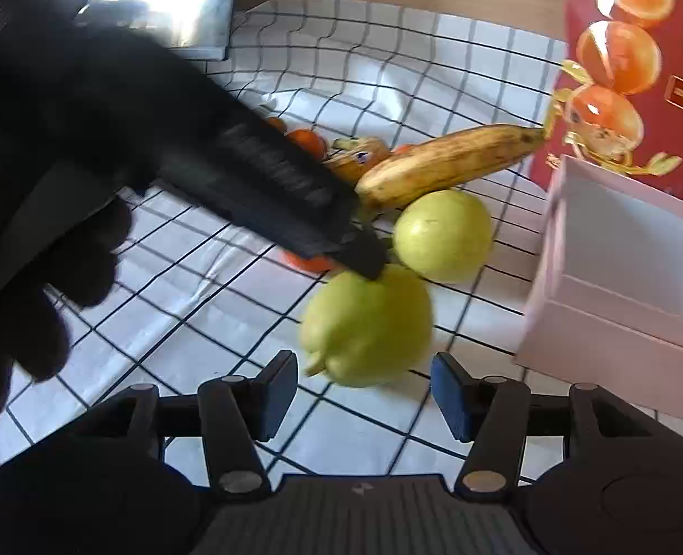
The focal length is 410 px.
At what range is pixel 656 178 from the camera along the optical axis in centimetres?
28.8

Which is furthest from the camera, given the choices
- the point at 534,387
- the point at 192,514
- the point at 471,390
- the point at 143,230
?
the point at 143,230

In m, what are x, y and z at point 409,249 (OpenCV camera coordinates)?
(0.042, -0.017, 0.254)

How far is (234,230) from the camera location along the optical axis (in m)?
0.31

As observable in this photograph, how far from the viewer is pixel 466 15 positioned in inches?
15.79

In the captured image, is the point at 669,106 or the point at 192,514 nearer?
the point at 192,514

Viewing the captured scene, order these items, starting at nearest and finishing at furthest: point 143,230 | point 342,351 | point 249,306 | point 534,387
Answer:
point 342,351
point 534,387
point 249,306
point 143,230

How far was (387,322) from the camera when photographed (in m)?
0.18

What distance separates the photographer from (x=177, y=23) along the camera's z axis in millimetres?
437

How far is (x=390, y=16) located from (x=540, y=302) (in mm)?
425

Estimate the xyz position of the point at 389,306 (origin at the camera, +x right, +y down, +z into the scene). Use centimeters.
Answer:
(2.1, 1.3, 18.4)

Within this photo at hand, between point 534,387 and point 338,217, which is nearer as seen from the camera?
point 338,217

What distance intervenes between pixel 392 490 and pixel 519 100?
485 millimetres

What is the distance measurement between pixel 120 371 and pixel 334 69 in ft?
1.38

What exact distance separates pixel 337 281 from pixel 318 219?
0.281 ft

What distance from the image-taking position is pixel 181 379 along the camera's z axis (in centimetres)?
20.2

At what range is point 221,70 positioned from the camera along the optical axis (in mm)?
543

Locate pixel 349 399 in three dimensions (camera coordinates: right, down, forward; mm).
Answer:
(4, 61, 202)

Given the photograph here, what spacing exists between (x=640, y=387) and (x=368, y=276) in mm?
172

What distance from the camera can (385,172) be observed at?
0.878 feet

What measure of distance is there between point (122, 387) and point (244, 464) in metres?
0.17

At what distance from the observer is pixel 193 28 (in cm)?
42.8

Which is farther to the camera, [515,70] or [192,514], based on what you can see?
[515,70]
